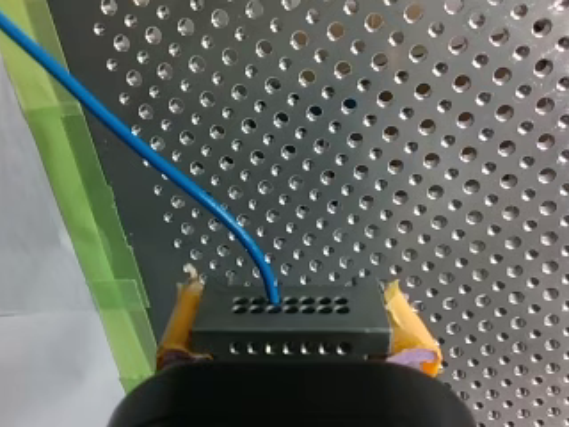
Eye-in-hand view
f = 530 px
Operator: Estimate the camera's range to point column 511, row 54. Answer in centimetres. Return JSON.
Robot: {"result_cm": 27.9}
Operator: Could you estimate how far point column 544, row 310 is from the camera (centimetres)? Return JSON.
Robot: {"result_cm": 34.1}
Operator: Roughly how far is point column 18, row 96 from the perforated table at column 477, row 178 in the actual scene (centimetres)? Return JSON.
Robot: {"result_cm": 28.1}
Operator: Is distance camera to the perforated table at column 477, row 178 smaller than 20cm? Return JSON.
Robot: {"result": false}
